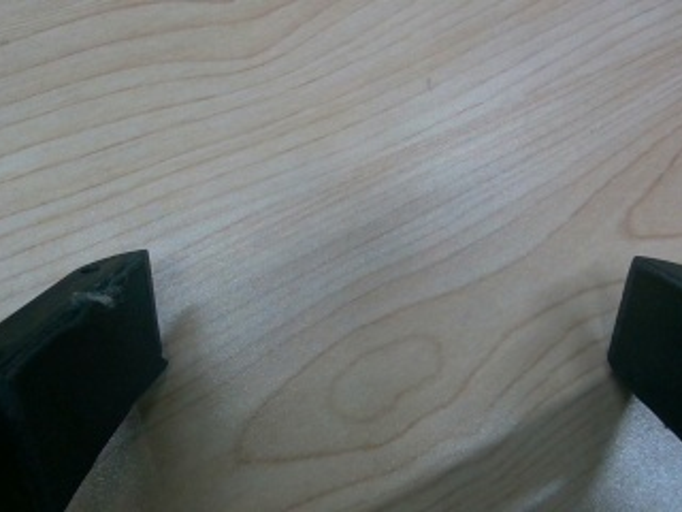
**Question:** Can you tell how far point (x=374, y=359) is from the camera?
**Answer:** Roughly 9.5 centimetres

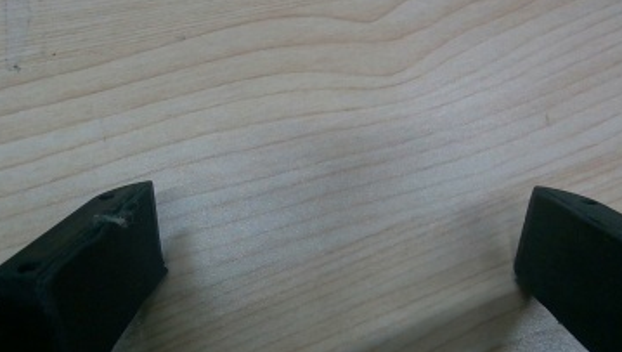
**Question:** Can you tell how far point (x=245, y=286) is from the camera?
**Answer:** Roughly 9.2 centimetres

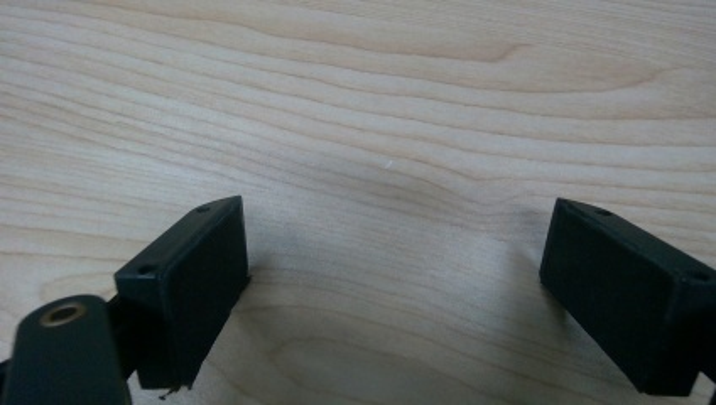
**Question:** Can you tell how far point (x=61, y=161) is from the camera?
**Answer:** Roughly 11.9 centimetres

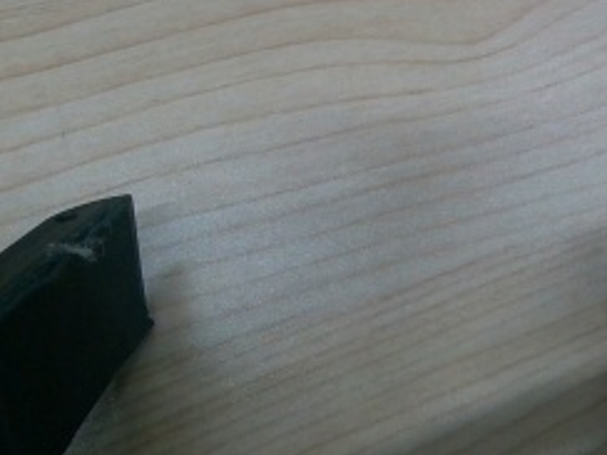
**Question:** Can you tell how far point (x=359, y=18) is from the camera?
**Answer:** Roughly 12.1 centimetres

